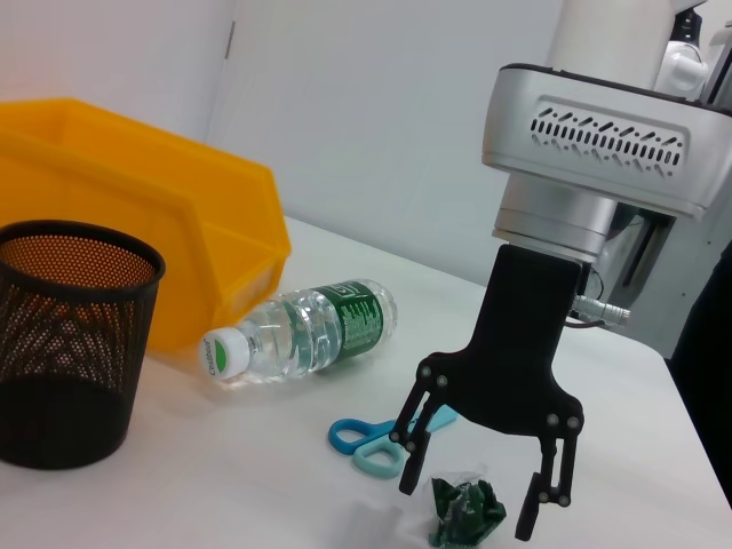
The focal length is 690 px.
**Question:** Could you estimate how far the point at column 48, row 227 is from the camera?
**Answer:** 37.1 cm.

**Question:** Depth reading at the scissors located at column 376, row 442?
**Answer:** 44.7 cm.

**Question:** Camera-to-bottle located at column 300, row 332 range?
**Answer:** 47.6 cm.

